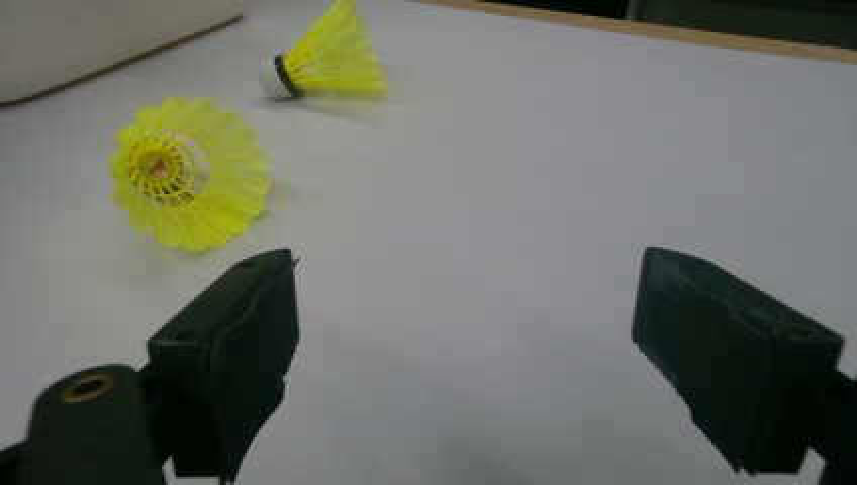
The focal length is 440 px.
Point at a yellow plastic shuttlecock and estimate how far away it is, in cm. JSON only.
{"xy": [188, 164], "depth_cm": 21.3}
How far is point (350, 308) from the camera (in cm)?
17.5
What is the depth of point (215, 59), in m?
0.359
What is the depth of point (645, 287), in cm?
9.4
